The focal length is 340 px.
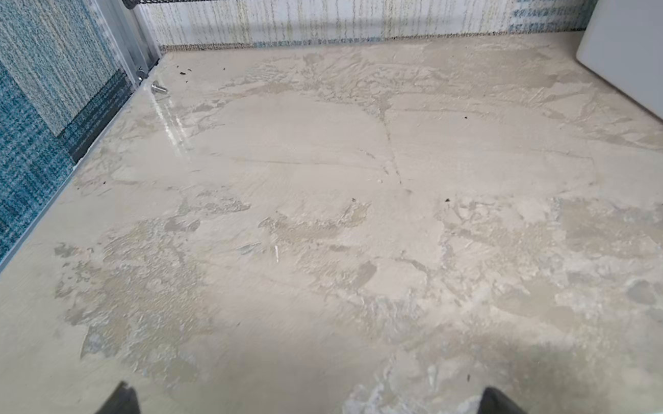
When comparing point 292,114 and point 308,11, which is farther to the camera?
point 308,11

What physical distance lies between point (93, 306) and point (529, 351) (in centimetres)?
23.7

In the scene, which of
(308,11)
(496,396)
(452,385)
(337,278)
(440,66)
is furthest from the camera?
(308,11)

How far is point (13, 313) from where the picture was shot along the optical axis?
0.192 meters

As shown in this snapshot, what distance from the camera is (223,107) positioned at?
0.317 m

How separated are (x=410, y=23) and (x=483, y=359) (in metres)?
0.333

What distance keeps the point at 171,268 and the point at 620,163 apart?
303mm

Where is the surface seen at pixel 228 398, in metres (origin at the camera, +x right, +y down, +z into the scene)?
(-0.050, 0.086, 0.161)

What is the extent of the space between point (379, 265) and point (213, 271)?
0.101 m

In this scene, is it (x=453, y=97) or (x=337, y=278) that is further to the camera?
(x=453, y=97)

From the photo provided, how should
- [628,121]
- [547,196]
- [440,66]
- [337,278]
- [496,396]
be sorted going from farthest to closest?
[440,66] > [628,121] > [547,196] > [337,278] > [496,396]

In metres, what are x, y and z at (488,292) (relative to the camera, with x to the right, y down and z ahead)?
(0.083, 0.043, 0.190)

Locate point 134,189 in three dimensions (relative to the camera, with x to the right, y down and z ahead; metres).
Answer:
(-0.152, -0.012, 0.254)

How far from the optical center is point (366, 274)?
0.655 feet

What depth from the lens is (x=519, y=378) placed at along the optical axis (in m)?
0.163

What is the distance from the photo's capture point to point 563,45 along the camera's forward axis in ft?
1.147

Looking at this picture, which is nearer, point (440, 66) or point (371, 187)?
point (371, 187)

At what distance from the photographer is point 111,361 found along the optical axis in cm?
17.4

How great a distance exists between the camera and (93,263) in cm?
21.3

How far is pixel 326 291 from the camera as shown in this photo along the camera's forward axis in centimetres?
19.4

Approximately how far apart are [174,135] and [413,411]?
0.880ft

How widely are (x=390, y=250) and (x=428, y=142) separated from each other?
0.100m

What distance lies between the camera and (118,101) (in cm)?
41.4
